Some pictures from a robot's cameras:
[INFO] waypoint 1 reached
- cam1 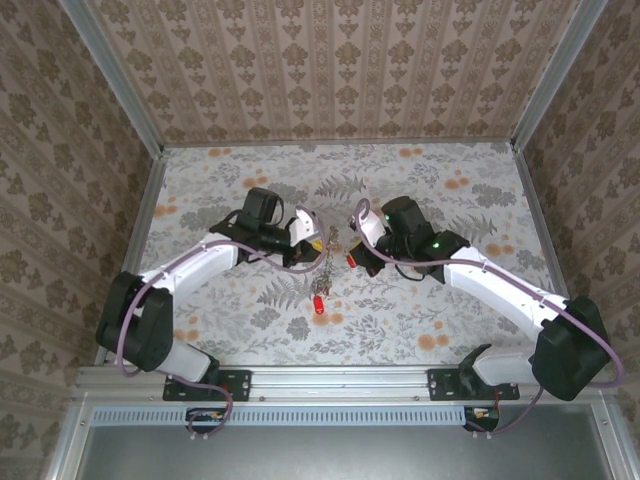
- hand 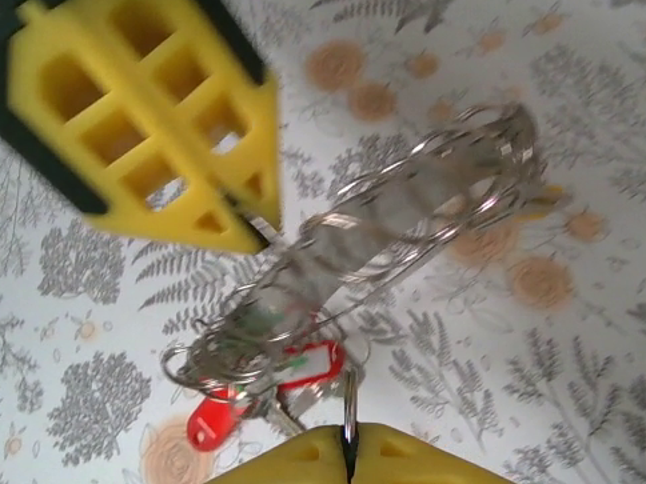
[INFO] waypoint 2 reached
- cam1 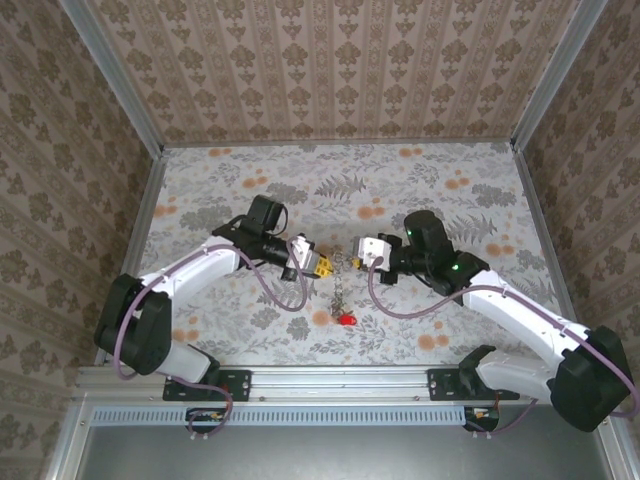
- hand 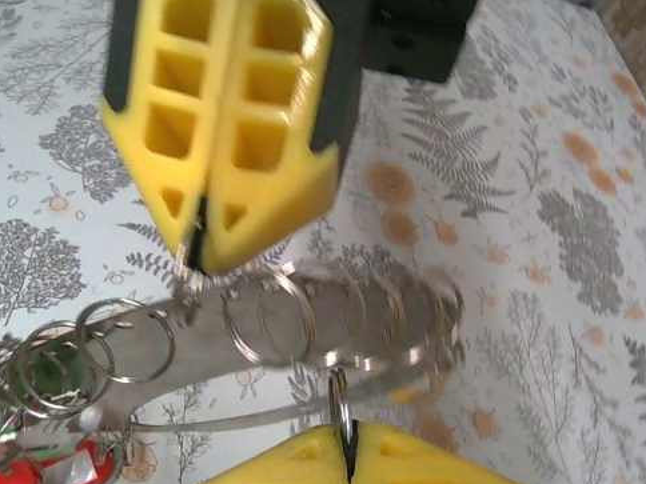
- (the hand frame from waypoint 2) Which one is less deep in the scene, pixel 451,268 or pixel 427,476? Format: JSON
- {"estimate": "pixel 427,476"}
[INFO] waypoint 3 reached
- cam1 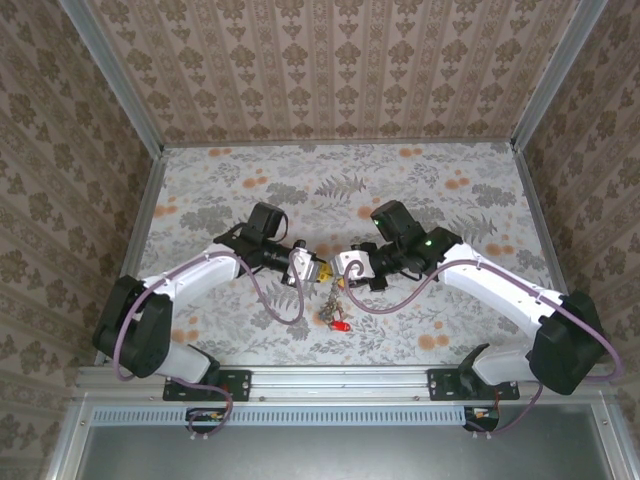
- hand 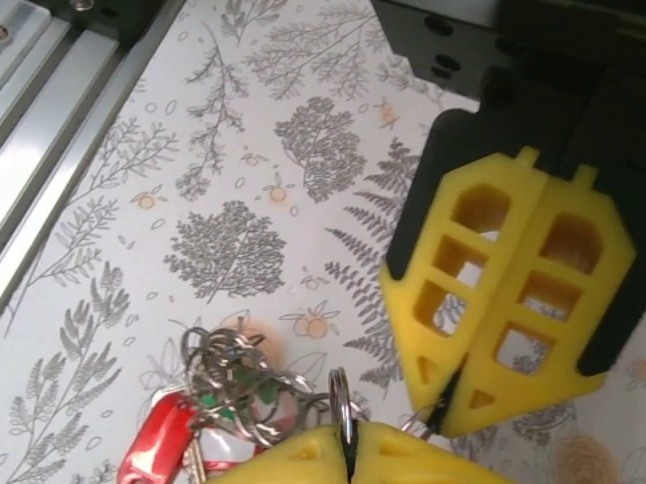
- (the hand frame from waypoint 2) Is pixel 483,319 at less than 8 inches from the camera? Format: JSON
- {"estimate": false}
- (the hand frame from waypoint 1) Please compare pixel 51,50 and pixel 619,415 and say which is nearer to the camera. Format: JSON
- {"estimate": "pixel 51,50"}
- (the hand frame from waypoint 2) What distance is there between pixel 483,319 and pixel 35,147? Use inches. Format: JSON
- {"estimate_in": 12.0}
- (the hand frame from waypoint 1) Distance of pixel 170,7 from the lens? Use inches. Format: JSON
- {"estimate_in": 4.1}
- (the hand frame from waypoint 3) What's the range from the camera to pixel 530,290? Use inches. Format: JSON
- {"estimate_in": 4.2}
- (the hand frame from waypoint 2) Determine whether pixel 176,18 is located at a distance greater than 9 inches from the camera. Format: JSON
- {"estimate": false}
